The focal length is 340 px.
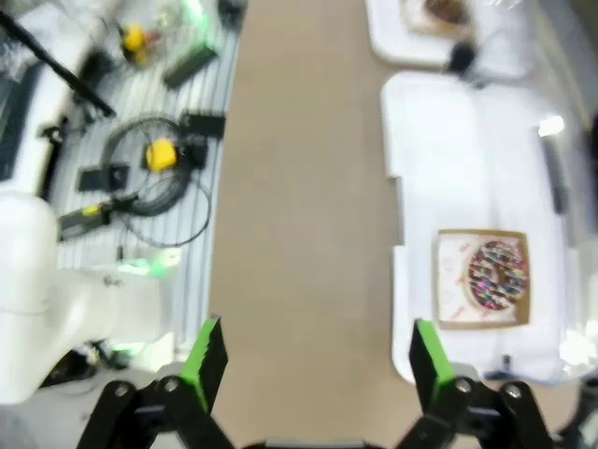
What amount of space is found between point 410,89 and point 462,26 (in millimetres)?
211

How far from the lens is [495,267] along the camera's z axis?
396 mm

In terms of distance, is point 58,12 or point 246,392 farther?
point 58,12

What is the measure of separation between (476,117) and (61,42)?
1139 mm

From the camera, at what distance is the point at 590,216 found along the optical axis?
41.8cm

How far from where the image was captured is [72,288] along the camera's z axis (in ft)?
1.227

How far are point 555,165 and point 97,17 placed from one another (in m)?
1.222

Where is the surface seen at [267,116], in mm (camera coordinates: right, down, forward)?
(-50, -186, 515)

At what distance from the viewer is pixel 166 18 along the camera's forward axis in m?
0.715

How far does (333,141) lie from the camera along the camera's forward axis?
496 millimetres

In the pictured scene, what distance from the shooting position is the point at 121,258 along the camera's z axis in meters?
0.590

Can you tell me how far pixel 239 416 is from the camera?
0.427 m

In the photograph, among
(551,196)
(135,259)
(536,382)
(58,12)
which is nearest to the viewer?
(536,382)

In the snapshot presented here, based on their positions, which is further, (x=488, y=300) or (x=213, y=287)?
(x=213, y=287)

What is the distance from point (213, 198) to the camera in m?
0.650

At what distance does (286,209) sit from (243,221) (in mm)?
65

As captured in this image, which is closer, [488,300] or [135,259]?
[488,300]

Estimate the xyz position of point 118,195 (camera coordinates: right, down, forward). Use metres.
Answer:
(-0.395, -0.083, 0.660)

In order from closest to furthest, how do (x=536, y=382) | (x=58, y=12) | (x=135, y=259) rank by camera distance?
(x=536, y=382)
(x=135, y=259)
(x=58, y=12)

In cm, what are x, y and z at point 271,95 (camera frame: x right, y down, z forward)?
(-4.6, -22.6, 52.4)

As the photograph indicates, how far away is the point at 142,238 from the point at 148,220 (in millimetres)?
41

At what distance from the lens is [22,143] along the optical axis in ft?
2.150

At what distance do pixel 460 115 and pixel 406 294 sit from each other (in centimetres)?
30.1
